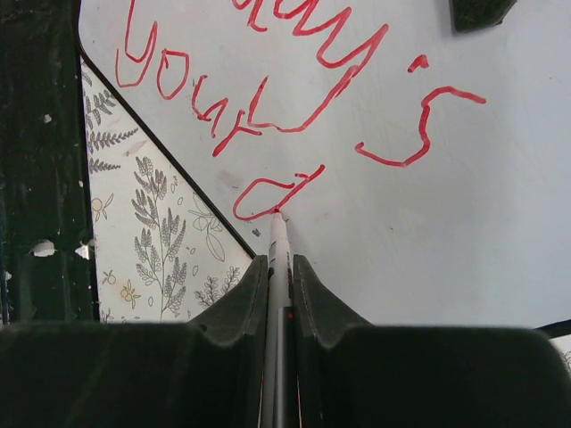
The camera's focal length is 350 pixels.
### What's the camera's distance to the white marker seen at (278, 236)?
Its depth is about 16.8 centimetres.

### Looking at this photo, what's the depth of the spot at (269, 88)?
About 16.4 centimetres.

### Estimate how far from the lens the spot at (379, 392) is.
I'd estimate 3.1 centimetres.

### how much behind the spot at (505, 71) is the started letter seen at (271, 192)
It's 8.0 centimetres farther away.

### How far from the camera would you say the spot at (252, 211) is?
20.8 centimetres from the camera.

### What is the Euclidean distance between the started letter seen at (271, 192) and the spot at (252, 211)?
Just about 2.3 centimetres.

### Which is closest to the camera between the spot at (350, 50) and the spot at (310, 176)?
Pretty sure it's the spot at (350, 50).

